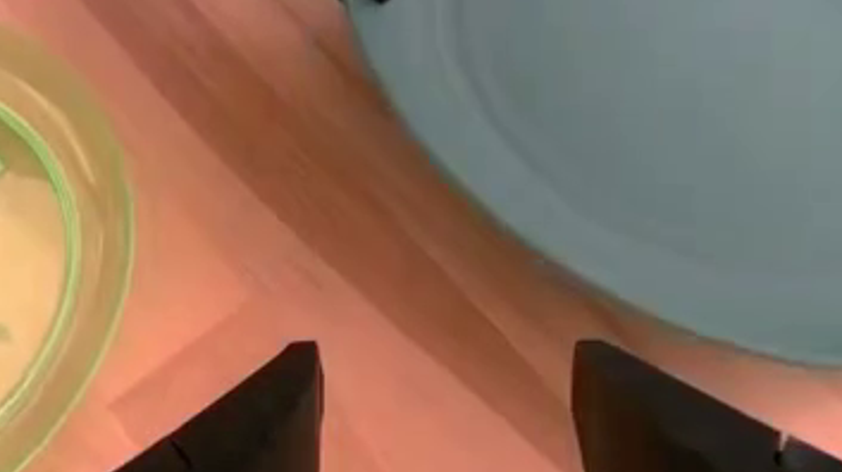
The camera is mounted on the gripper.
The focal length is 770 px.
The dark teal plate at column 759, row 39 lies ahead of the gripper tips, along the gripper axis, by 17 cm.
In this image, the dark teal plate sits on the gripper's right.
